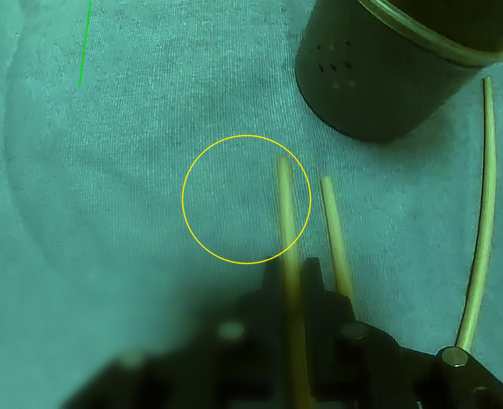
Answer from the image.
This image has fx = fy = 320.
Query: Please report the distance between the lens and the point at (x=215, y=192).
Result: 5.2 in
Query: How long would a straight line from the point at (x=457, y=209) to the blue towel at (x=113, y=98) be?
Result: 7.1 in
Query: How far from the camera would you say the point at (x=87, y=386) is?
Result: 2.4 in
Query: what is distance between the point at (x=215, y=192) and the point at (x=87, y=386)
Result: 3.6 in
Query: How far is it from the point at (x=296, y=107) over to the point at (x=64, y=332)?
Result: 5.8 in
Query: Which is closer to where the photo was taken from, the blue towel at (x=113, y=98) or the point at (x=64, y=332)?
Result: the point at (x=64, y=332)
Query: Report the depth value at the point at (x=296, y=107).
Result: 5.7 in
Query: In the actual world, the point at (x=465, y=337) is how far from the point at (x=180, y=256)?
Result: 5.5 in
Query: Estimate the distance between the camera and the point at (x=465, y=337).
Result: 4.8 in
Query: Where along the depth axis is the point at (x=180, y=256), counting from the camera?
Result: 5.0 in
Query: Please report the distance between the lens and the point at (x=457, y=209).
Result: 5.6 in
